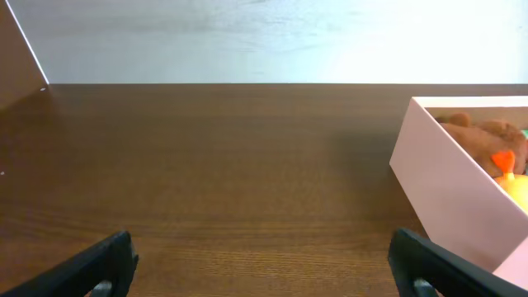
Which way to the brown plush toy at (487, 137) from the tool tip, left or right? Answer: right
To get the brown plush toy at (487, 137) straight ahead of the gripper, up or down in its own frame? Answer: down
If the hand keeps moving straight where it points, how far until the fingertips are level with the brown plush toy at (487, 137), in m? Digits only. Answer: 0.185
